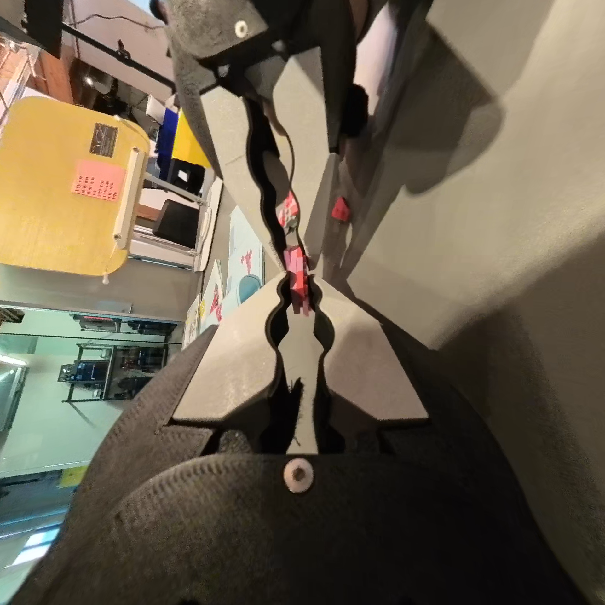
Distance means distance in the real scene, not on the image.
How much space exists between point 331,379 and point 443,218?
9.6 centimetres

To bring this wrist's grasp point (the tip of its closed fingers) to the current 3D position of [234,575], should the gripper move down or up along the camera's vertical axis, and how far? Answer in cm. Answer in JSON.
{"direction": "down", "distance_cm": 5.7}

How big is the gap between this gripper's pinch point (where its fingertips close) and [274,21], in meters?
0.11

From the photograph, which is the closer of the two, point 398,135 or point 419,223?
point 419,223

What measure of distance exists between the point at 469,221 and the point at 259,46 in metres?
0.12

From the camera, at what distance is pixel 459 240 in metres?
0.11

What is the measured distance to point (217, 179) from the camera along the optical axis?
60.5cm

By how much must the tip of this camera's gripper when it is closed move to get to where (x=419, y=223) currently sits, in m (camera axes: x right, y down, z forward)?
(0.060, -0.026, -0.022)

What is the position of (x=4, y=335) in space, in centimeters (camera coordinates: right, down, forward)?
(-292.2, 32.0, 248.9)

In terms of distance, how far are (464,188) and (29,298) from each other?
188.90 inches

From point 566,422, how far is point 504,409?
0.01 metres

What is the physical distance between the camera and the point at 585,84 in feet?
0.28

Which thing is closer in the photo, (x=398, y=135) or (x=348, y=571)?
(x=348, y=571)

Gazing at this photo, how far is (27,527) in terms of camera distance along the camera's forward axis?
4.26 meters

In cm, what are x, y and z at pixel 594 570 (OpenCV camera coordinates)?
(7.8, 7.2, 6.8)

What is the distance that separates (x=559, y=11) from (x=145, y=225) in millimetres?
3409

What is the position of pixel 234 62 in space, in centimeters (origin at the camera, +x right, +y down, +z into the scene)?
(-3.3, -11.8, 12.4)

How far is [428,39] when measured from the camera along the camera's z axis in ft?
0.47

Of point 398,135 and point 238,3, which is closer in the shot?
point 238,3

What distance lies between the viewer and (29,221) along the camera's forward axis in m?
0.47

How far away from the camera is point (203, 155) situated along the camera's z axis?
60.0 cm

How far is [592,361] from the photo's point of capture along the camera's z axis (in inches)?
2.93

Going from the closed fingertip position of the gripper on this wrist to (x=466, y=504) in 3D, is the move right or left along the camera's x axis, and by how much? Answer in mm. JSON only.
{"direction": "right", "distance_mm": 30}

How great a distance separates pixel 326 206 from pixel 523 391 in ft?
0.38

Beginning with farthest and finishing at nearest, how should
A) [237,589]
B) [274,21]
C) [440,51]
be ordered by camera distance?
[440,51] > [274,21] > [237,589]

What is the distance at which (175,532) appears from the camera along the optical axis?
1.69 inches

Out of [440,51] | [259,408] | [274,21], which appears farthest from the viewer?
[440,51]
